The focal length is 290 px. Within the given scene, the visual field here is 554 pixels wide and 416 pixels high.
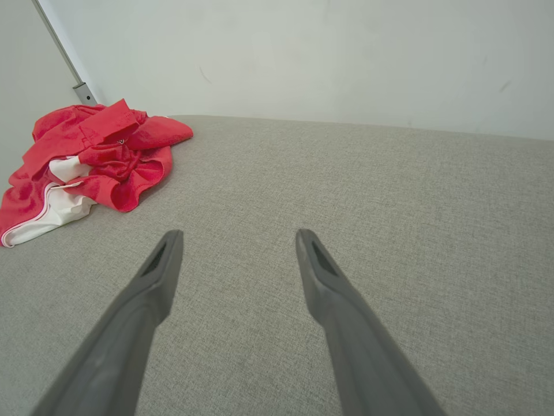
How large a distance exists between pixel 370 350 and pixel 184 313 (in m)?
0.18

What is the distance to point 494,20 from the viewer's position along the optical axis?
15.08 inches

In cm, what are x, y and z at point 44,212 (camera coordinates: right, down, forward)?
(-30.6, 0.6, 33.8)

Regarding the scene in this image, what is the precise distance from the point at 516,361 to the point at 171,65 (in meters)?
0.79

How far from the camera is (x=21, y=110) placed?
73.6 cm

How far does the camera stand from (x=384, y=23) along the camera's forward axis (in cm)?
43.9

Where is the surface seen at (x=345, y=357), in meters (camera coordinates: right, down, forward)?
(0.016, 0.035, 0.068)

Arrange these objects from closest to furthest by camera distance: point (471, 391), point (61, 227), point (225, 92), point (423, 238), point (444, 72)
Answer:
point (471, 391) < point (423, 238) < point (61, 227) < point (444, 72) < point (225, 92)

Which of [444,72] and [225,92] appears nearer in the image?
[444,72]

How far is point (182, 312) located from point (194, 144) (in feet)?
0.88

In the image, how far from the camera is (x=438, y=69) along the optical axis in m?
0.45

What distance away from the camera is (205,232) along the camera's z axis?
0.874 ft

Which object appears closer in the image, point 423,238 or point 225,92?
point 423,238

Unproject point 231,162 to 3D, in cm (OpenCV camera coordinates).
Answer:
(-5.8, -5.8, 35.3)

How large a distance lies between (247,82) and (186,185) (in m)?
0.38

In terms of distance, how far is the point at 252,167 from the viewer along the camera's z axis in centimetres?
33.4

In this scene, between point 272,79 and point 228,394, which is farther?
point 272,79

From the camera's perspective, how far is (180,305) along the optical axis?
8.65 inches

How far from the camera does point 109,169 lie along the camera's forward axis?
0.33 m

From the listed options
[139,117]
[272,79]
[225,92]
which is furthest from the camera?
[225,92]

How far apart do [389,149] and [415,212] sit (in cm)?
10.9

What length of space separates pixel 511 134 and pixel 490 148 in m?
0.20

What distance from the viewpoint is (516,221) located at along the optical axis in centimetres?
23.1
